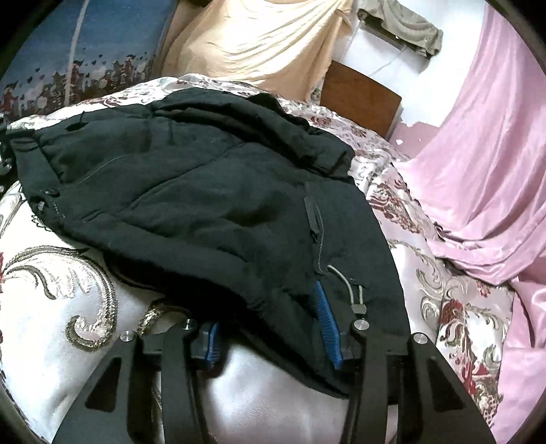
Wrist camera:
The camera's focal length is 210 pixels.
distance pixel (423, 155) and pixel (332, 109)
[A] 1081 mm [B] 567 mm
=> [A] 1081 mm
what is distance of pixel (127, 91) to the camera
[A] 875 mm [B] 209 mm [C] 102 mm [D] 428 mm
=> [D] 428 mm
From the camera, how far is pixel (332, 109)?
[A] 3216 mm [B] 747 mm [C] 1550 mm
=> [C] 1550 mm
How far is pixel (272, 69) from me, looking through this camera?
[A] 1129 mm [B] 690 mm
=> [A] 1129 mm
